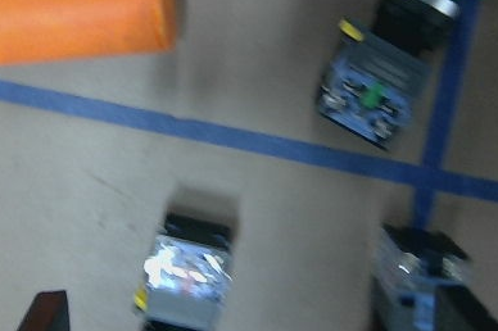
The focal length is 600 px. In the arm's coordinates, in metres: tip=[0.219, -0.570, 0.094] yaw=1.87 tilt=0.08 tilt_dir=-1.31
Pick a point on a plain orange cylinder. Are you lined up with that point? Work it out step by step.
Plain orange cylinder: pixel (44, 5)
Where the gripper would land: (247, 192)
Error right in the picture ~ -0.079 m
Error up in the picture ~ 0.083 m
Picture right, in the arm's axes = (cos(yaw), sin(yaw)) = (cos(1.87), sin(1.87)) = (-0.295, 0.956)
Picture up, in the arm's axes = (-sin(yaw), cos(yaw)) = (-0.956, -0.295)
Move = error right * picture right + error up * picture up = -0.079 * (-0.295, 0.956) + 0.083 * (-0.956, -0.295) = (-0.056, -0.100) m
Target = tip + move = (0.219, -0.570) + (-0.056, -0.100) = (0.163, -0.670) m
Distance to move = sqrt((-0.056)**2 + (-0.100)**2) = 0.115 m
Lined up (within 0.02 m)? 0.115 >= 0.02, so no
